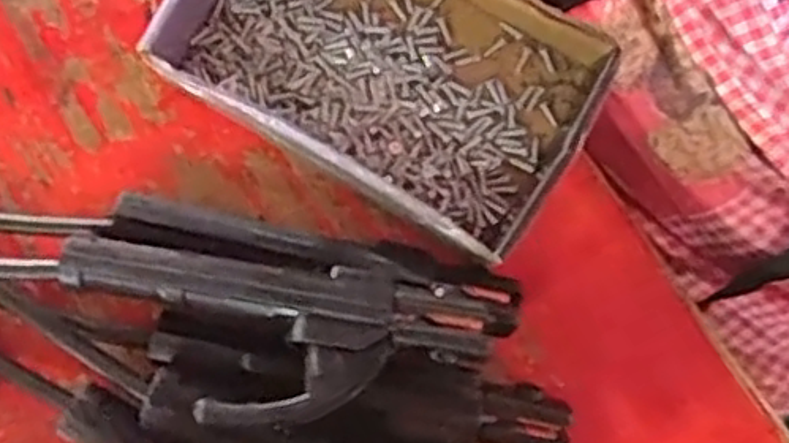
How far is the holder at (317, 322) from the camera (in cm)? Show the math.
Opposite edges: (59, 282), (521, 296)
True size ≈ 21.3 cm
Apparent size = √((521 − 59)² + (296 − 282)²) = 462 px
Focal length ≈ 940 px
Distance from the camera = focal length × true size / apparent size = 940 × 21.3 / 462 = 43.3 cm
